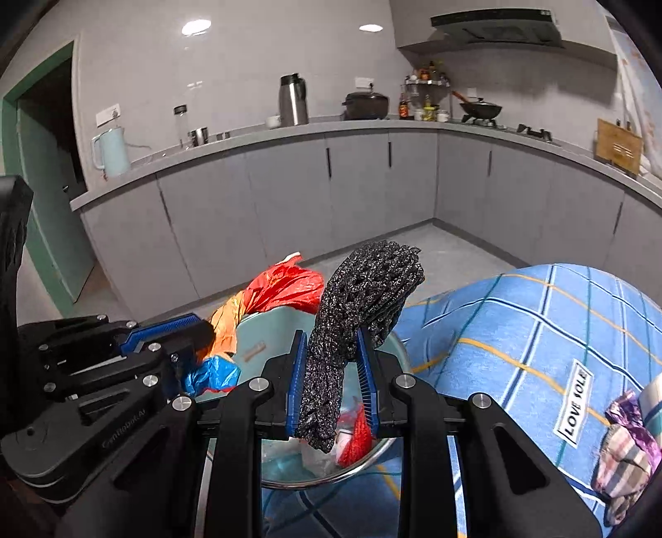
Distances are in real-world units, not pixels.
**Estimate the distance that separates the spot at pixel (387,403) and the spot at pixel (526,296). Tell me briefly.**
Approximately 28.6 centimetres.

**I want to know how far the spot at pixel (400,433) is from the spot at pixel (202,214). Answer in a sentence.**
My estimate is 112.6 centimetres.

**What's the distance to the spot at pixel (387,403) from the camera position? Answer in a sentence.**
I'd say 6.9 centimetres.

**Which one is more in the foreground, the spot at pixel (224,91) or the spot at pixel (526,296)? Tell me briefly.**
The spot at pixel (526,296), by the look of it.

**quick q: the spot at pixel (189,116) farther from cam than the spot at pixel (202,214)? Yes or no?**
Yes

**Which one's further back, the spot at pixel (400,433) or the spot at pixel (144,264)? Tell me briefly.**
The spot at pixel (144,264), I'd say.

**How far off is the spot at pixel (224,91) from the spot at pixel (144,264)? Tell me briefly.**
Close to 109.5 centimetres.

